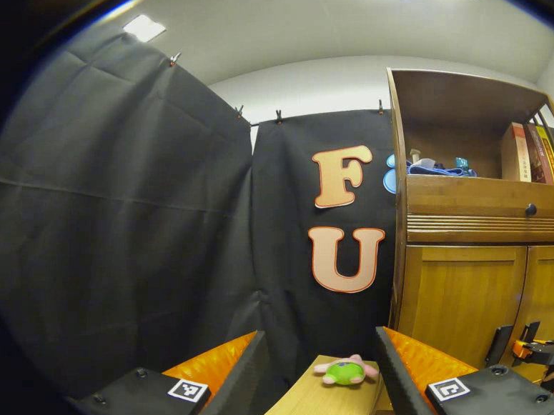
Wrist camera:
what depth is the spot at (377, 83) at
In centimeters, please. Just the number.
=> 136.8
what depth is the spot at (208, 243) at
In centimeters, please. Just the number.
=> 88.0
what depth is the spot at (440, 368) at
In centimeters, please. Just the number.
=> 6.3
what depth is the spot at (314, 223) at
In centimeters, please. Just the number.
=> 105.1
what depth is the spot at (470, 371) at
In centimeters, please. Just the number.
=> 4.9
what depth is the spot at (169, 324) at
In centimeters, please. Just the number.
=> 61.6
